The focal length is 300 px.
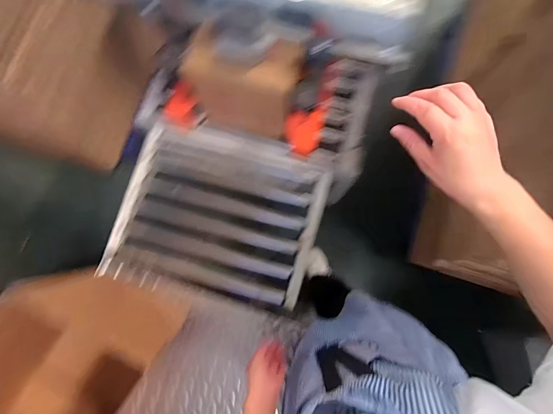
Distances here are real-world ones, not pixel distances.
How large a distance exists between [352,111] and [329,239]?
0.688 meters

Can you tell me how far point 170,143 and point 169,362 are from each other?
0.666m

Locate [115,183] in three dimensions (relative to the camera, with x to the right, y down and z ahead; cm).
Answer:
(-70.5, -10.3, 133.6)

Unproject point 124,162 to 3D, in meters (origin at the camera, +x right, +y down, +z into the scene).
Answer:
(-0.664, -0.194, 1.330)

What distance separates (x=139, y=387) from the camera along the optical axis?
2.807ft

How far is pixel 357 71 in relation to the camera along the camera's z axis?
922 millimetres

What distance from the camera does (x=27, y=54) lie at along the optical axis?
2.919 feet

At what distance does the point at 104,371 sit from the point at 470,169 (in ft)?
3.525

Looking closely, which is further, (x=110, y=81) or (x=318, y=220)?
(x=110, y=81)

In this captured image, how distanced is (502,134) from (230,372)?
1029mm

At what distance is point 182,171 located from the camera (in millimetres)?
1035

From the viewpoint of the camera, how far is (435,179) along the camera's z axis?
13.04 inches

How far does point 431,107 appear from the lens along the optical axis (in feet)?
1.017

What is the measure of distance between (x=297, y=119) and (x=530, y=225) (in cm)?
66.2

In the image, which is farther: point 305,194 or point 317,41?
point 305,194

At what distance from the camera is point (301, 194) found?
0.964 meters

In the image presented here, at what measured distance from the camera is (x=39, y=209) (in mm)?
1320

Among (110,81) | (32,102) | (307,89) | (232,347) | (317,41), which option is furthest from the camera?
(110,81)

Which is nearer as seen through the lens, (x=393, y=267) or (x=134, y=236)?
(x=134, y=236)

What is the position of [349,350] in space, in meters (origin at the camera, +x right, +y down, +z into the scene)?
(0.141, 0.279, 0.591)

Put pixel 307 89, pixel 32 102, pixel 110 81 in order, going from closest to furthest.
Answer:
1. pixel 307 89
2. pixel 32 102
3. pixel 110 81

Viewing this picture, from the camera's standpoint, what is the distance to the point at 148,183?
1.004 metres

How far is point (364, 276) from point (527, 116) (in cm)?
90.4
